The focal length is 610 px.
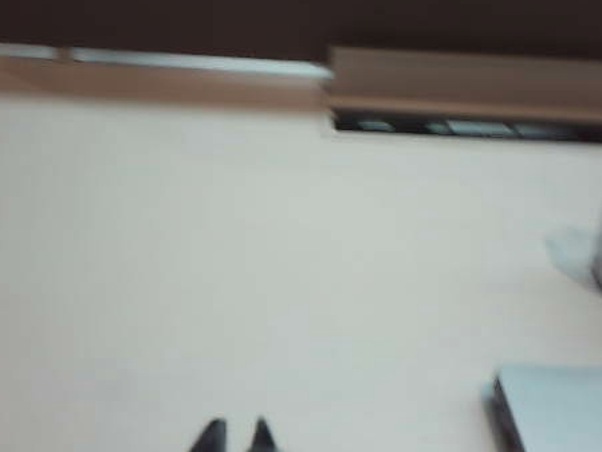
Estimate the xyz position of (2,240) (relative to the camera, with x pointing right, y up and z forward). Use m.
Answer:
(-0.225, -0.011, 0.461)

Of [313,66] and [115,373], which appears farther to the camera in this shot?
[313,66]

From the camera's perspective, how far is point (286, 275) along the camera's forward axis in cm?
44.9

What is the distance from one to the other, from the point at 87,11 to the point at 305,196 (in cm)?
36.3

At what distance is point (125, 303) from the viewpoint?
41.5 centimetres

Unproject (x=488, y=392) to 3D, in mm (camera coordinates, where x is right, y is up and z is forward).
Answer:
(114, -101, 376)

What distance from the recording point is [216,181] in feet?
1.790

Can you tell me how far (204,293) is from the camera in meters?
0.429

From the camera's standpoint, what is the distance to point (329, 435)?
0.344 m

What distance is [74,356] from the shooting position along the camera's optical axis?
0.377 metres

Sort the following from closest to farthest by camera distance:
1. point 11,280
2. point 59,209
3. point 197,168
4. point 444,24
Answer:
point 11,280, point 59,209, point 197,168, point 444,24

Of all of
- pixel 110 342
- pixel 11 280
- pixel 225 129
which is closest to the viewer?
pixel 110 342

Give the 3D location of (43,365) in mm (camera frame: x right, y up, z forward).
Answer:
(-154, -83, 371)

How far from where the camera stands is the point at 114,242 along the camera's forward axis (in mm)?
468

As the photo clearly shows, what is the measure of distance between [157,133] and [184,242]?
0.597ft

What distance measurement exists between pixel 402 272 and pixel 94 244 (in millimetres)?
235

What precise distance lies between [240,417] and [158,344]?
0.250 feet

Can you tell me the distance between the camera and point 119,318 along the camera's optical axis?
40.4cm

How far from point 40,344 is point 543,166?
0.481 meters

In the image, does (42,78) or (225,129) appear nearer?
(225,129)

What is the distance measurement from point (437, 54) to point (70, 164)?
41.8 centimetres

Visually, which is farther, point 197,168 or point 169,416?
point 197,168

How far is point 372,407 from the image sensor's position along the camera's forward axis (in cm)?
36.2
